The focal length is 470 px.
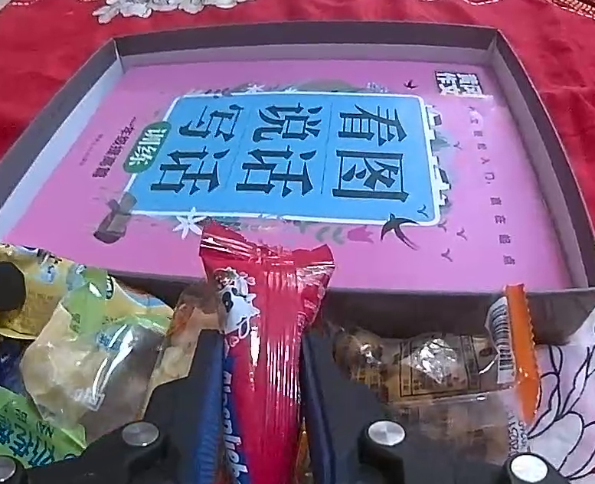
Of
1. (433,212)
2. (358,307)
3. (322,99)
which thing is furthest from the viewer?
(322,99)

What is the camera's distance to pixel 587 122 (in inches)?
9.86

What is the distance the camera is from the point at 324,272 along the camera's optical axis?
12.7 centimetres

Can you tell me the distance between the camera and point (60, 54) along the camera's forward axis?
0.370m

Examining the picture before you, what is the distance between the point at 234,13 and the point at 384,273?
0.303 m

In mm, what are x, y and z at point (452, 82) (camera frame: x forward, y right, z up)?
(299, 108, 108)

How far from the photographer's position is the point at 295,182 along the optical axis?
0.798ft

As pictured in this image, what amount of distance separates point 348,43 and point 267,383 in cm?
28.1

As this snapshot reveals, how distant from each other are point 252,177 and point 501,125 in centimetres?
15.5

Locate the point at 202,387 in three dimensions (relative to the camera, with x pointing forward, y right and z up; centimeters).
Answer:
(8.9, -1.9, -2.9)

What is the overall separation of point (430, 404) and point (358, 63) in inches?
10.24

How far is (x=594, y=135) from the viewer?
244 mm

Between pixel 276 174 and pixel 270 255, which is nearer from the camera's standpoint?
pixel 270 255

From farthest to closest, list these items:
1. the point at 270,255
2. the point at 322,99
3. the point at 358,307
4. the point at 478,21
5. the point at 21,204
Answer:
the point at 478,21 → the point at 322,99 → the point at 21,204 → the point at 358,307 → the point at 270,255

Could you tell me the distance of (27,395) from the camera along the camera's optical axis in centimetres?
13.4

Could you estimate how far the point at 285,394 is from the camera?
0.105 m

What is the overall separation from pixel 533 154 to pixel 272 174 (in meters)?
0.147

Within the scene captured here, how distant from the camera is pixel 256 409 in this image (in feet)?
0.328

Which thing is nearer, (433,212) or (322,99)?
(433,212)

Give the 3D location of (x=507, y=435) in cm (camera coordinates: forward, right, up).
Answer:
(12.7, 6.6, -6.0)

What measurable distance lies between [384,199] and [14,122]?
0.269m

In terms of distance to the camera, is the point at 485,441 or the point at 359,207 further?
the point at 359,207

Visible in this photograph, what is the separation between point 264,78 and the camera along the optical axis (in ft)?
1.045
